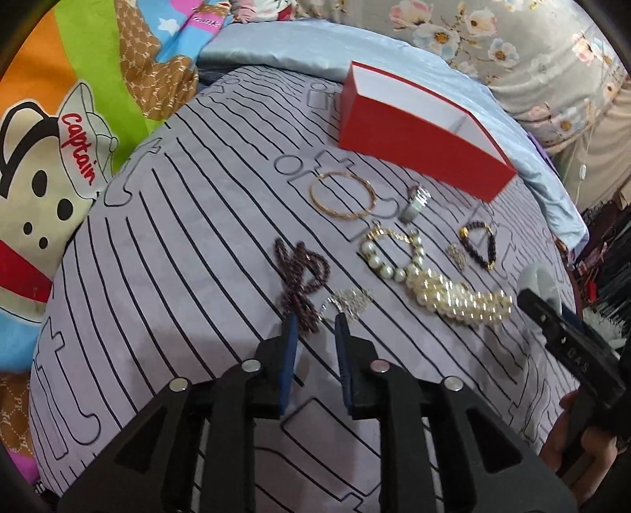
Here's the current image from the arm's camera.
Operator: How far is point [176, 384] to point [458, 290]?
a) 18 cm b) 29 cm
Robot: a) 18 cm
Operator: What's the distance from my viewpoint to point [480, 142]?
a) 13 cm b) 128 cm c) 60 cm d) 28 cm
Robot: d) 28 cm
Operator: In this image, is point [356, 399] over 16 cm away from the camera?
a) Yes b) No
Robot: b) No
